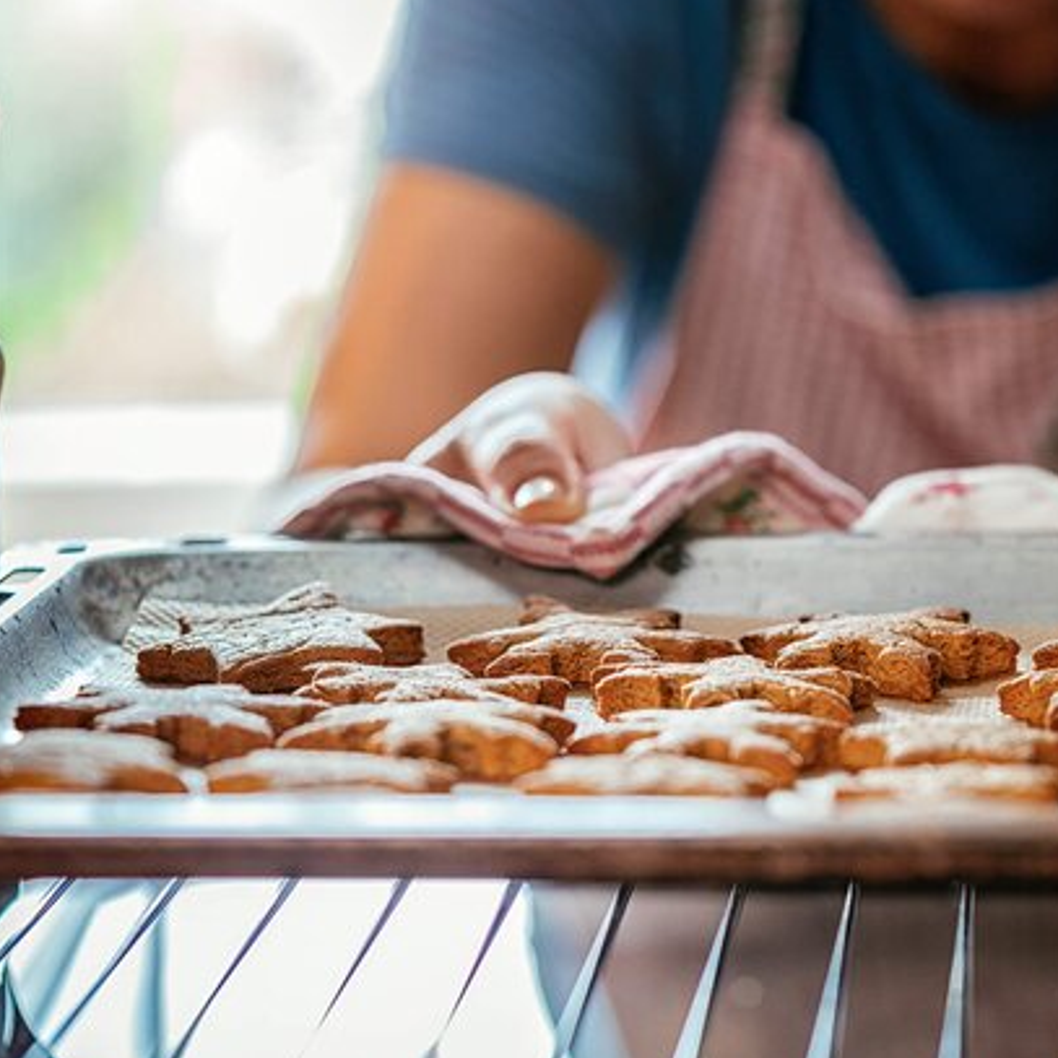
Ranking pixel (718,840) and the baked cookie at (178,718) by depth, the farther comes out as the baked cookie at (178,718).
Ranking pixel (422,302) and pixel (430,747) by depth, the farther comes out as pixel (422,302).
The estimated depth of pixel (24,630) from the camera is 0.810 m.
